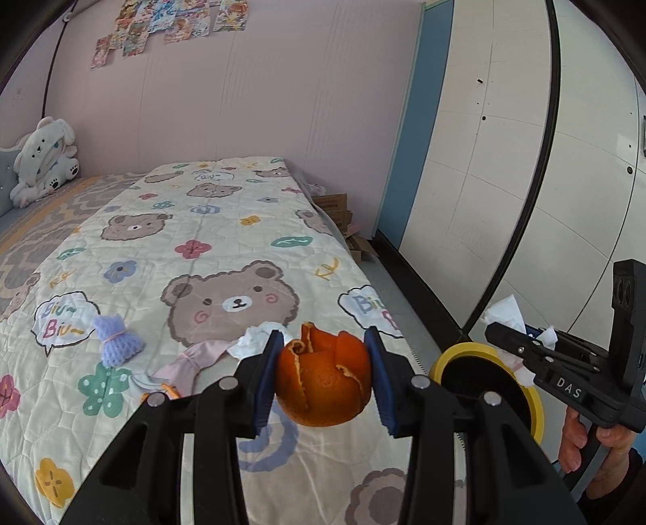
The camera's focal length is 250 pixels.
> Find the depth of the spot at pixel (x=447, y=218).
About 1118 mm
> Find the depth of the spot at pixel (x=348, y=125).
About 1432 mm
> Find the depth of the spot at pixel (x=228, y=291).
About 395 mm
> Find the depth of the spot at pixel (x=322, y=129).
About 1420 mm
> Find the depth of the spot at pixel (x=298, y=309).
About 389 mm
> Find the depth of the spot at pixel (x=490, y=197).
About 837 mm
